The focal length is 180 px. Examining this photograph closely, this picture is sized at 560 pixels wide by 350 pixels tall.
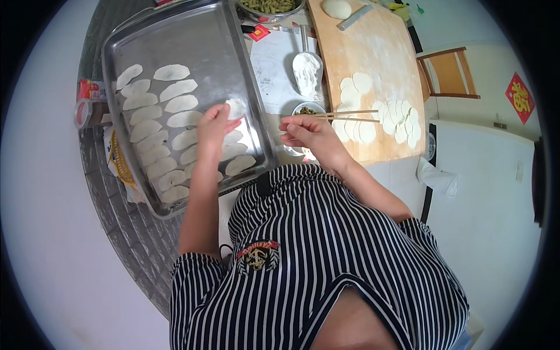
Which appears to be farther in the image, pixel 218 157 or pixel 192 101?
pixel 192 101

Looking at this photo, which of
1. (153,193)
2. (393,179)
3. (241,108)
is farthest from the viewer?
(393,179)

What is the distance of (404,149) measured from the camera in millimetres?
604

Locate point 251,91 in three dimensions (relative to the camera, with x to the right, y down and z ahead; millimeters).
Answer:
(-59, -245, 446)

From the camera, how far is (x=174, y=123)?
417mm

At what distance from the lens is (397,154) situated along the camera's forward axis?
0.607 metres

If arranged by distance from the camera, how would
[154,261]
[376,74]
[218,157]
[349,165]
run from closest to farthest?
1. [349,165]
2. [218,157]
3. [376,74]
4. [154,261]

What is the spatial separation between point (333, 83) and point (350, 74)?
80mm

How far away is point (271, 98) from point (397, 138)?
20.50 inches

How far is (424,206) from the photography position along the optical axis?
1834 mm

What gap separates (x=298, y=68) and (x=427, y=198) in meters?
2.484

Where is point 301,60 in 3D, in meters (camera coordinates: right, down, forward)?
(0.093, -0.389, 0.478)

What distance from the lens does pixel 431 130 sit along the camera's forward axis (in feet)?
4.997

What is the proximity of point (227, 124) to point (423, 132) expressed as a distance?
85.8 cm

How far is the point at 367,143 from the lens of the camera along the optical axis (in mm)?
567

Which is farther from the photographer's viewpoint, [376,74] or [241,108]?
[376,74]

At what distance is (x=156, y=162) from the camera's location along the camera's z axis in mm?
425

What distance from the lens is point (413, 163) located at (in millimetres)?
1617

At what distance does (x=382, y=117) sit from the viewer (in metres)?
0.540

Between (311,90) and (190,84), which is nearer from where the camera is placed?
(190,84)

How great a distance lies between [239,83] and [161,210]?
423mm

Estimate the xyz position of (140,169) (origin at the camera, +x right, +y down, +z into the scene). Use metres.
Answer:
(-0.372, -0.031, 0.402)

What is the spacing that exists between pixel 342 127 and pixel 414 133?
412 millimetres
